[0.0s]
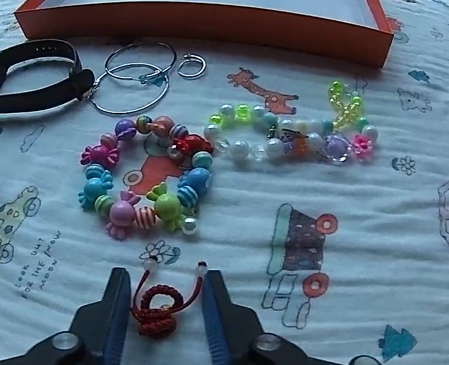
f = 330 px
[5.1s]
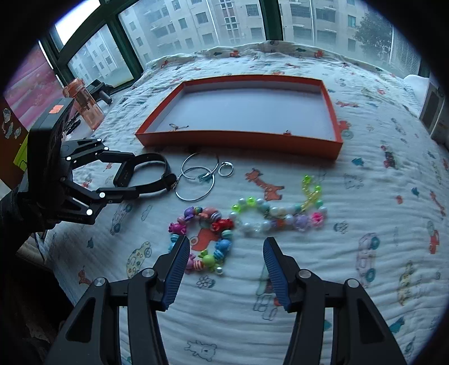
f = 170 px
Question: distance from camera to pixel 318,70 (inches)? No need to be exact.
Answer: 12

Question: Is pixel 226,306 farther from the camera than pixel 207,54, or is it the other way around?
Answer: pixel 207,54

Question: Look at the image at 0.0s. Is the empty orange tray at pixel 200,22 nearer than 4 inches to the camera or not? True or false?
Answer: False.

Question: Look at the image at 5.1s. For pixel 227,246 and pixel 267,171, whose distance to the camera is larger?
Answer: pixel 267,171

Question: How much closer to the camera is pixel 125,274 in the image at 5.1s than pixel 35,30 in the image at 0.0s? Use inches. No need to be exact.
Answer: 3

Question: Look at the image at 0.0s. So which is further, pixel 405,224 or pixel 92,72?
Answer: pixel 92,72

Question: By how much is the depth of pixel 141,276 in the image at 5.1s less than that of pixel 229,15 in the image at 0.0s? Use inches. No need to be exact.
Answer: 5

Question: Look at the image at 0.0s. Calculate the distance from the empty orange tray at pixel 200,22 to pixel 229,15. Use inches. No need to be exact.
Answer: 1

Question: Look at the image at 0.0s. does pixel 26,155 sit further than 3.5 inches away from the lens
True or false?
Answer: True.

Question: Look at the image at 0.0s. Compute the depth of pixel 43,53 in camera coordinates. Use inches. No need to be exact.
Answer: 8

